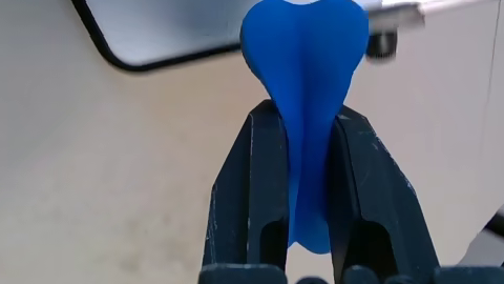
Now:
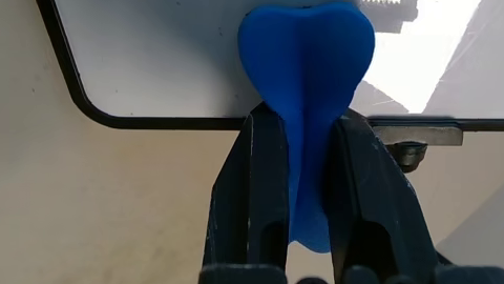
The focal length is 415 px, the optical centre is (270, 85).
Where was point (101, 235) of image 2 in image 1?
[151, 154]
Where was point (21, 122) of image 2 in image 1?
[63, 51]
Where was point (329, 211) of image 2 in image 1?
on the gripper
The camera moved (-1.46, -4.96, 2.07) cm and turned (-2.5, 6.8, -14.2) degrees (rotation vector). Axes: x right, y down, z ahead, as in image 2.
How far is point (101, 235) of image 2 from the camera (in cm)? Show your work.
In image 1: (151, 154)
Lens distortion: small
Corrected for the turn = (151, 154) rotated by (2.5, -6.8, 14.2) degrees = (85, 100)
Parallax in y = 100 − 235 = -135 px
Pixels from centre = 100 − 85 = 15 px
Depth = (focal length × move down − pixels from centre × move ahead) ÷ parallax = (415 × (-4.96) − 15 × 2.07) ÷ (-135) = (-2058.4 − 31.05) ÷ (-135) = -2089.45 ÷ (-135) = 15.5 cm
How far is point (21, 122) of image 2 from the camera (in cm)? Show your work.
In image 1: (63, 51)
Lens distortion: small
Corrected for the turn = (63, 51) rotated by (2.5, -6.8, 14.2) degrees = (15, -30)
Parallax in y = -30 − 122 = -152 px
Pixels from centre = -30 − 85 = -115 px
Depth = (focal length × move down − pixels from centre × move ahead) ÷ parallax = (415 × (-4.96) − (-115) × 2.07) ÷ (-152) = (-2058.4 − (-238.05)) ÷ (-152) = -1820.35 ÷ (-152) = 12.0 cm
